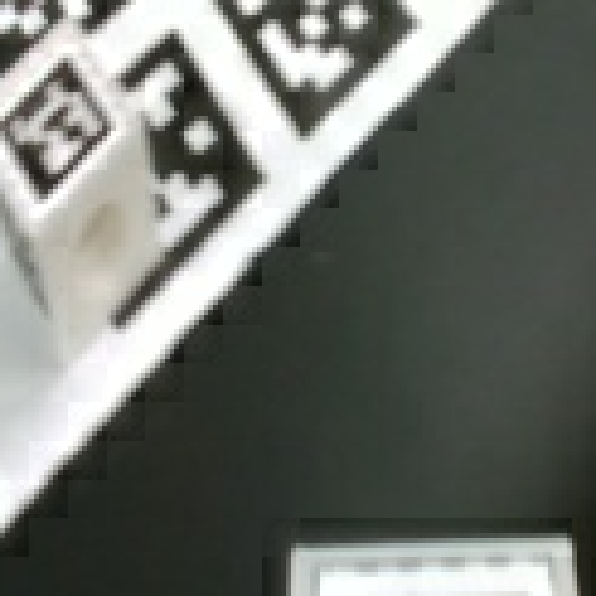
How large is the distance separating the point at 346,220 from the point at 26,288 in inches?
3.37

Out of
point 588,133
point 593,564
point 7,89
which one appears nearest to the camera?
point 593,564

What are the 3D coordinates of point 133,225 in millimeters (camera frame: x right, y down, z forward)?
(-42, -10, 202)

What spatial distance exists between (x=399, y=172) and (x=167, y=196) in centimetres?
6.6

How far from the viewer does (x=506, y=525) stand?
0.181 metres

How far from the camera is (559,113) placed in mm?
228

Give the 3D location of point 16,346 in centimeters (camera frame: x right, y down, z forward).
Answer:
(-7.1, 0.7, 20.7)

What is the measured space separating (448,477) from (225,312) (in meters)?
0.064

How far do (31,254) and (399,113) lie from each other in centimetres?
10.5

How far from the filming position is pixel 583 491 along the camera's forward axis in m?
0.183

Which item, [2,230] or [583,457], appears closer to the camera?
[583,457]

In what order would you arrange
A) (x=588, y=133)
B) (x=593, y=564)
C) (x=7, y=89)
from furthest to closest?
1. (x=588, y=133)
2. (x=7, y=89)
3. (x=593, y=564)

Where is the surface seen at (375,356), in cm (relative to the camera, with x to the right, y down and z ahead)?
(2.0, 0.9, 20.0)

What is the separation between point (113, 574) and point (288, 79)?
10.0cm

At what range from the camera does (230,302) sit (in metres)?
0.209

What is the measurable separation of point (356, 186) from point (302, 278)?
2.4 centimetres

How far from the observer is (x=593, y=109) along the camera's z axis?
22.8cm

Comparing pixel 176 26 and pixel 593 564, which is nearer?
pixel 593 564

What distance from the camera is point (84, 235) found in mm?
193

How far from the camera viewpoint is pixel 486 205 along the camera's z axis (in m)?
0.216

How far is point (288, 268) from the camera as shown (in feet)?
0.695

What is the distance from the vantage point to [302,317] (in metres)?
0.206

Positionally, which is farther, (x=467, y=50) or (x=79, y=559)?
(x=467, y=50)
